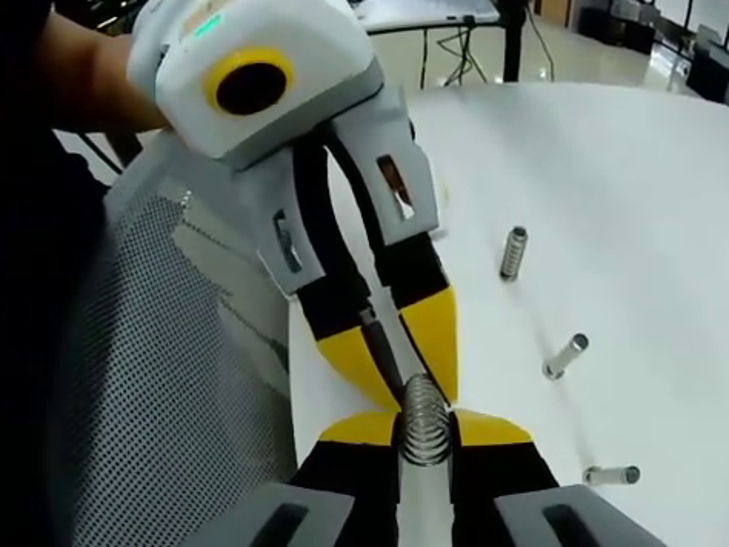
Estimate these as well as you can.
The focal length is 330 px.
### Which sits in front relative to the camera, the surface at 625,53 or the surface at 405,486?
the surface at 405,486

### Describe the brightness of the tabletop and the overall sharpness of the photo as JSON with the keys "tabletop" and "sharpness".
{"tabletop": "bright", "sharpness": "slightly soft"}

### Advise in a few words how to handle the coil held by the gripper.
Grip gently, without crushing it

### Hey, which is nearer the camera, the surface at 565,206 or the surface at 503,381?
the surface at 503,381

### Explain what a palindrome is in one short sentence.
A palindrome is a word or phrase that reads the same forwards and backwards.

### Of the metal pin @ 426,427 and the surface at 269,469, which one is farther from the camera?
the surface at 269,469

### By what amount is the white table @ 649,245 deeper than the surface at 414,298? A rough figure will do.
13 cm

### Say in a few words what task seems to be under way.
Handling small springs and metal pins

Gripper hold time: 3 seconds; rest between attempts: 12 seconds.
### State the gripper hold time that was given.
The gripper hold time is 3 seconds.

